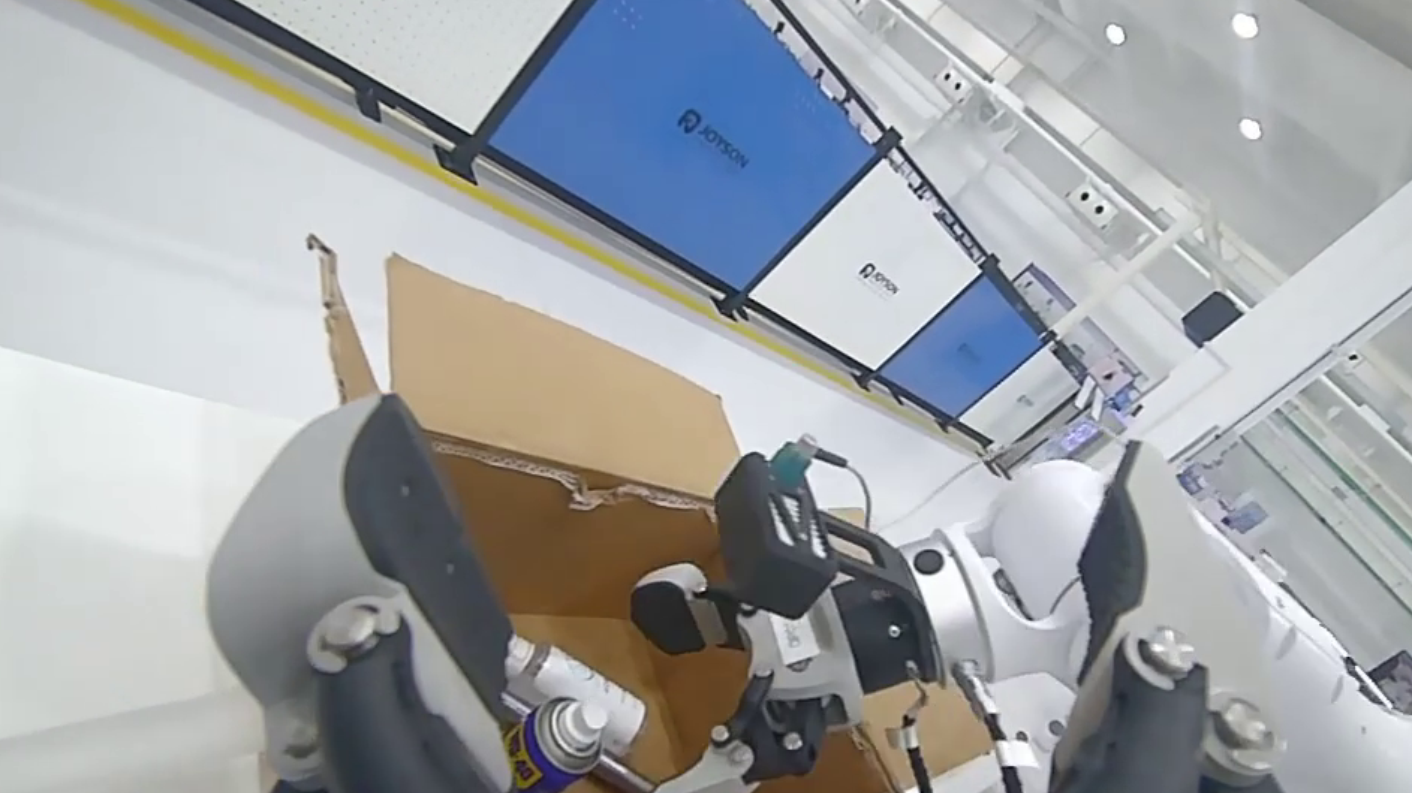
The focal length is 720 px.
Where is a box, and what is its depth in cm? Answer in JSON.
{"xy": [580, 461], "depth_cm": 44.6}
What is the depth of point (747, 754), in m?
0.319
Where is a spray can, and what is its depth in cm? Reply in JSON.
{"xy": [553, 745], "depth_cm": 36.4}
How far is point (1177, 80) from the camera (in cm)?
774.9
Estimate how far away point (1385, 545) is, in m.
7.328
